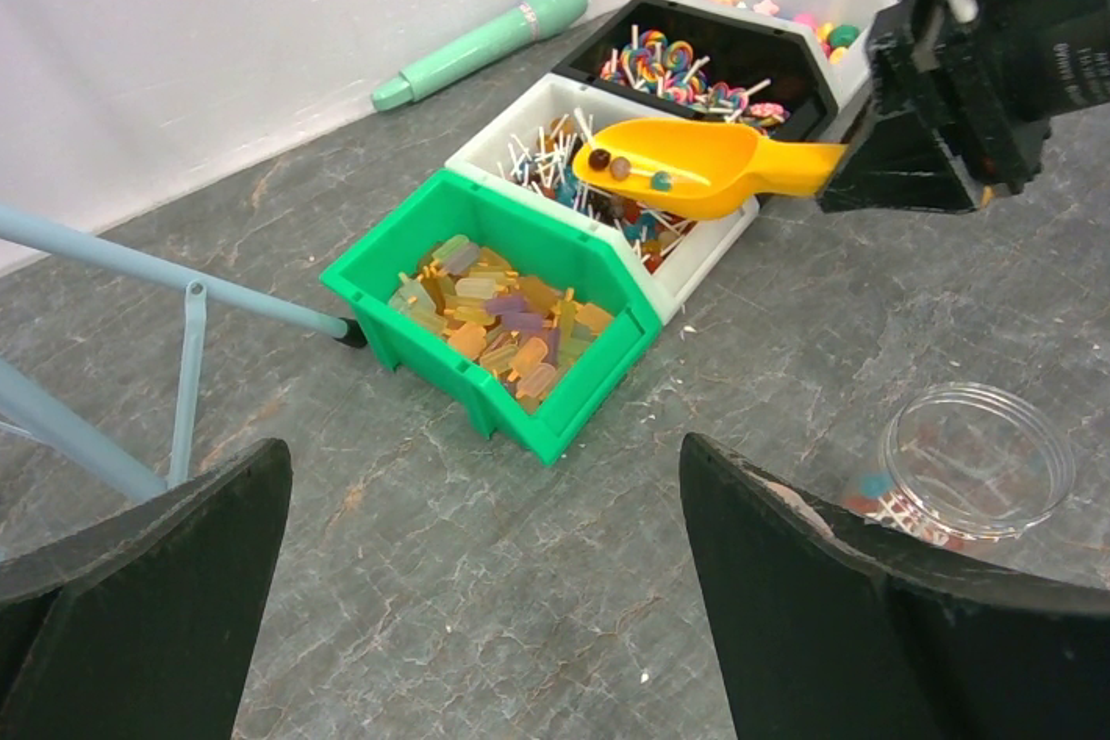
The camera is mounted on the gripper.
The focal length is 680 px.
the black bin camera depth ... 0.510 meters
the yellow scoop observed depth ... 0.392 meters
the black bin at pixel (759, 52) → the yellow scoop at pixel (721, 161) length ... 0.182 meters
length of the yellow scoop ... 0.149 meters
